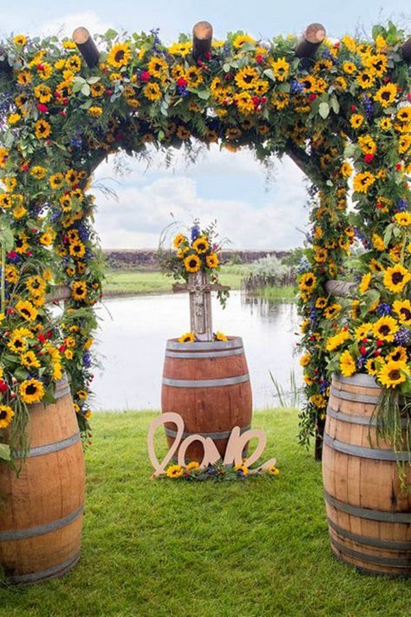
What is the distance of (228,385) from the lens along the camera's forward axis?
4051 mm

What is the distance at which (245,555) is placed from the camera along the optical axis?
2904 mm

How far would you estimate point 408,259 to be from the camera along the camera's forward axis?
293cm

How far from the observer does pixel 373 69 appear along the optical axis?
3.35 meters

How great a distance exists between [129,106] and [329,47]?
119cm

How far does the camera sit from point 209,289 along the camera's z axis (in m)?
4.26

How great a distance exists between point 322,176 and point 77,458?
256 centimetres

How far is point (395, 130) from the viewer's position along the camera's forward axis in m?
3.34

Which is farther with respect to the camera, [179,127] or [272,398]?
[272,398]

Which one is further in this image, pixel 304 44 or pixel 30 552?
pixel 304 44

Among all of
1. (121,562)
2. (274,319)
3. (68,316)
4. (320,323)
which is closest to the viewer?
(121,562)

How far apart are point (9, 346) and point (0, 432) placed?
0.36 metres

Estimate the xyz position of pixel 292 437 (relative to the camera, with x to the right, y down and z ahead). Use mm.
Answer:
(728, 1074, 5125)

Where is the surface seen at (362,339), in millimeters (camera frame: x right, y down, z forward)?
(682, 134, 2668)

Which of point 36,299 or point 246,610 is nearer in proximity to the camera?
point 246,610

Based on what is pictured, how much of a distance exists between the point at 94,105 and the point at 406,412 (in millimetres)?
2404

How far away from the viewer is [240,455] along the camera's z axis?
3.94m

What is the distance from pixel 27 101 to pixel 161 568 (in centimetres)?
264

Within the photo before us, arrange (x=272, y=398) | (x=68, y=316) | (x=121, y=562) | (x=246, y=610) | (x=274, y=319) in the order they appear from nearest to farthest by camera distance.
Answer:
(x=246, y=610) < (x=121, y=562) < (x=68, y=316) < (x=272, y=398) < (x=274, y=319)

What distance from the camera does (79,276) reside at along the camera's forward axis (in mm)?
4148

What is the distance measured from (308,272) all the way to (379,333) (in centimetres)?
172

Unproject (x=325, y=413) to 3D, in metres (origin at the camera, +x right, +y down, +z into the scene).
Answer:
(0.84, 0.73, 4.30)

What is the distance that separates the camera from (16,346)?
2594 mm
